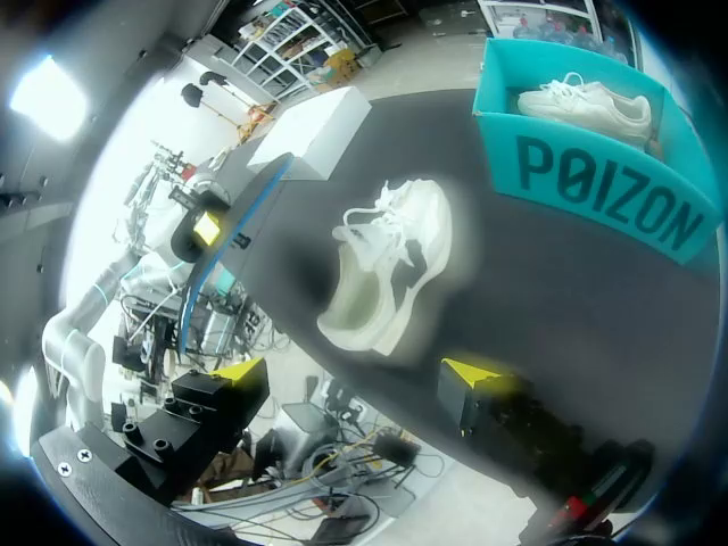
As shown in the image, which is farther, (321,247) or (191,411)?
(321,247)

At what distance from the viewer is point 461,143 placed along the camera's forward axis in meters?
0.385

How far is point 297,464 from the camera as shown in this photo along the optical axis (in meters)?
0.885

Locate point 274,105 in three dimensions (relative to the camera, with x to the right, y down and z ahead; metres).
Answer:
(-1.747, -3.650, 3.970)

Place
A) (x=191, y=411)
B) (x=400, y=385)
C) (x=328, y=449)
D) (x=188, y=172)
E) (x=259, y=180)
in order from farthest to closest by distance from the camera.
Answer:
(x=188, y=172) → (x=328, y=449) → (x=400, y=385) → (x=259, y=180) → (x=191, y=411)

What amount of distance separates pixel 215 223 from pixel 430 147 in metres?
0.419

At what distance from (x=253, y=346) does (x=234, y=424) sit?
6.396 ft

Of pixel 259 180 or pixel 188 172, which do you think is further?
pixel 188 172

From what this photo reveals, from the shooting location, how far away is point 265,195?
0.195 m

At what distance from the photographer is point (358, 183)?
508 millimetres

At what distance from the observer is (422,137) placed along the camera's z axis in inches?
17.55

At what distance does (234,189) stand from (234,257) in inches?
18.91

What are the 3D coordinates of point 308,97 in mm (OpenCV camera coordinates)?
(-767, -2879, 3035)

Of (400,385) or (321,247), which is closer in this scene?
(400,385)

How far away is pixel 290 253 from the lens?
0.573m

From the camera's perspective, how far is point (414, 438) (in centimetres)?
81.8

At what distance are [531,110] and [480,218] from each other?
0.237 m

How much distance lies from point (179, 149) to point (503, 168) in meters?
4.812

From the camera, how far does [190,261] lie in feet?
1.006

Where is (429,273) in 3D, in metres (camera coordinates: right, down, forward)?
(0.105, -0.003, 0.334)

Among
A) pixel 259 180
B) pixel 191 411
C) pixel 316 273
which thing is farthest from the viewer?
pixel 316 273

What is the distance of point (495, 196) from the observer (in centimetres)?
32.4

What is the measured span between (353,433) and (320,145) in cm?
116.1
